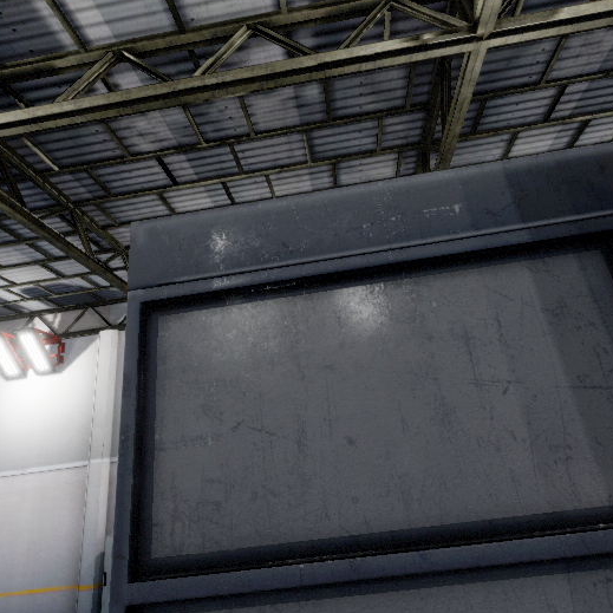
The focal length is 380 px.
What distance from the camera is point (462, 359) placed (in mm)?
1363

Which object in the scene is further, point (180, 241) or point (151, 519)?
point (180, 241)

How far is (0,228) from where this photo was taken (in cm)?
881

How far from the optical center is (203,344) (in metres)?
1.52

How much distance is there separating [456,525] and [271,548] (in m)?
0.61

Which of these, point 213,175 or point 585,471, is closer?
point 585,471

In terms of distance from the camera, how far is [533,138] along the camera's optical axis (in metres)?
7.95

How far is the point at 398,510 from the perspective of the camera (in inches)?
47.9

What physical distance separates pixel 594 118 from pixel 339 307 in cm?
922

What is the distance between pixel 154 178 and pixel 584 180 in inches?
316

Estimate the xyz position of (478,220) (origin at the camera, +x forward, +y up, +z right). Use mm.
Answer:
(1494, 343, 689)

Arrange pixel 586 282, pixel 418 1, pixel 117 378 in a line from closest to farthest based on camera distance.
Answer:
pixel 586 282 < pixel 418 1 < pixel 117 378

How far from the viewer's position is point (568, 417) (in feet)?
4.09

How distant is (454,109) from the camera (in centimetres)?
575

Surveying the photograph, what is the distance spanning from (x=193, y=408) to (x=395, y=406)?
751 mm

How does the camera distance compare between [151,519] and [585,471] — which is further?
[151,519]

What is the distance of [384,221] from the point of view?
5.08 ft

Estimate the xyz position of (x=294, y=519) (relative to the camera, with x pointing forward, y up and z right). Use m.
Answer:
(1.25, -0.71, -0.04)

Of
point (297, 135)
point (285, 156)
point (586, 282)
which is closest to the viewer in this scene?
point (586, 282)

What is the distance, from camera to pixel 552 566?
43.7 inches

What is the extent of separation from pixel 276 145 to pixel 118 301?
27.3ft

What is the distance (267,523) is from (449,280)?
1106 millimetres

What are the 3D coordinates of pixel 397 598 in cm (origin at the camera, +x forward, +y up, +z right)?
(113, -90, 28)
